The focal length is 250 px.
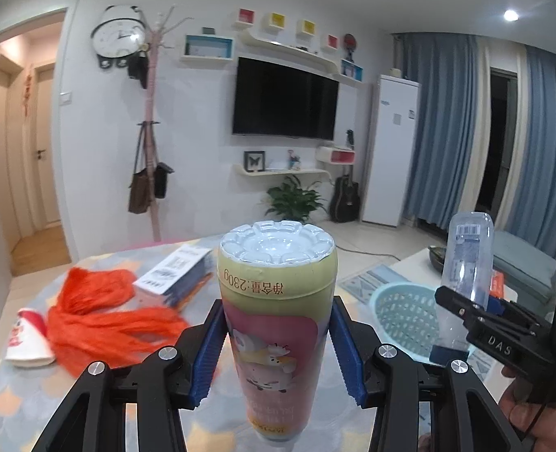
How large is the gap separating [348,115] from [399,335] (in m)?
2.369

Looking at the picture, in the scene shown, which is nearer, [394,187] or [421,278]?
[421,278]

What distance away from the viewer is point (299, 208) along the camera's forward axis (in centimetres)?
209.5

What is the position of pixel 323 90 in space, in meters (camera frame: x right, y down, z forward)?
(0.409, -1.244, 2.035)

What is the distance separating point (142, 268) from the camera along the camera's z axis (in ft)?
1.263

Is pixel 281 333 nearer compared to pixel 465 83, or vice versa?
pixel 281 333

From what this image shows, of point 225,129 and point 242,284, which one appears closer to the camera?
point 242,284

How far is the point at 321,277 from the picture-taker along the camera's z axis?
84mm

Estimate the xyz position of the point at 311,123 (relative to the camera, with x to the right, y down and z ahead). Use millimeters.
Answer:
(300, -920, 2108)

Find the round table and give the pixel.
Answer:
(54, 399)

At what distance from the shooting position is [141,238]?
1.655 meters

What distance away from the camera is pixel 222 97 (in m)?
1.646

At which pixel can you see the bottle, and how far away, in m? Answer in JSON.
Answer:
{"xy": [466, 266], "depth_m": 0.186}

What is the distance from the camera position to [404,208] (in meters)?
2.698

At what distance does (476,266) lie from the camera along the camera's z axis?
0.179 m

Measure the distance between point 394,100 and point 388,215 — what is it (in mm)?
1263

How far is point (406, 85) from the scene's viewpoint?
2.055 m

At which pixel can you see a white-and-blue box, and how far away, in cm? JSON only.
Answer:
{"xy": [175, 271], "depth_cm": 31.7}

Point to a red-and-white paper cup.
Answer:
(26, 334)

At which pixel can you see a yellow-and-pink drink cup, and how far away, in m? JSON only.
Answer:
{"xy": [276, 319], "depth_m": 0.083}

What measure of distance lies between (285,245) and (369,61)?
307.6cm

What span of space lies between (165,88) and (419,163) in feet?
8.489

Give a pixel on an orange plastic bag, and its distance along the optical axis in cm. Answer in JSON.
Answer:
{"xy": [103, 319], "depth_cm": 21.5}
